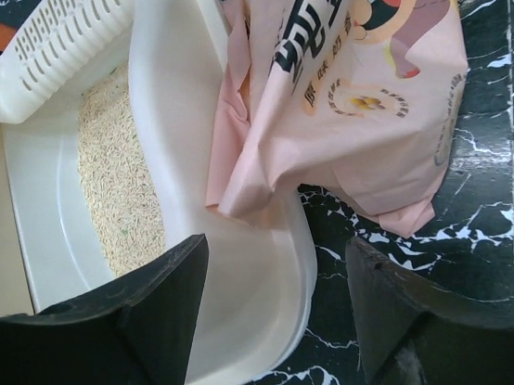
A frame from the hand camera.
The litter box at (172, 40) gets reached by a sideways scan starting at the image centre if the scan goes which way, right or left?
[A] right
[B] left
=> [B]
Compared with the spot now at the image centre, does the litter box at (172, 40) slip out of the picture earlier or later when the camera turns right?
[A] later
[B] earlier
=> [B]
